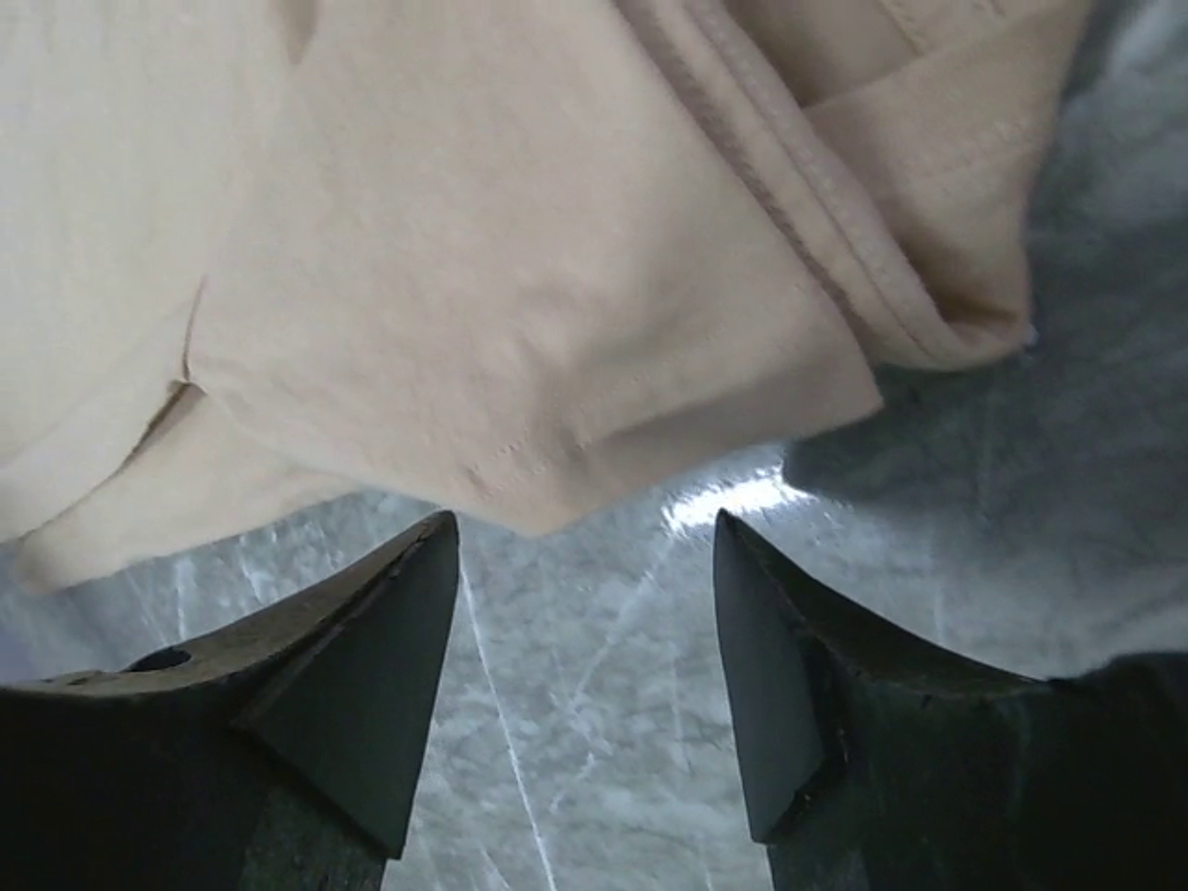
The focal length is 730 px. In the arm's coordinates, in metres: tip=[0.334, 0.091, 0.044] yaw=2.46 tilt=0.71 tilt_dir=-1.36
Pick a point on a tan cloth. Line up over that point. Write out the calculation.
Tan cloth: at (550, 258)
Where the gripper would land: (636, 490)
Error right in the picture ≈ -0.020 m
Error up in the picture ≈ 0.050 m
Picture right, in the arm's axes = (cos(yaw), sin(yaw)) = (cos(2.46), sin(2.46)) = (-0.777, 0.630)
Picture up, in the arm's axes = (-sin(yaw), cos(yaw)) = (-0.630, -0.777)
Move = error right × picture right + error up × picture up = -0.020 × (-0.777, 0.630) + 0.050 × (-0.630, -0.777) = (-0.016, -0.051) m
New position = tip + move = (0.334, 0.091) + (-0.016, -0.051) = (0.318, 0.040) m
Length of the move = √((-0.016)² + (-0.051)²) = 0.053 m
Already lined up (within 0.02 m)? 0.053 ≥ 0.02, so no
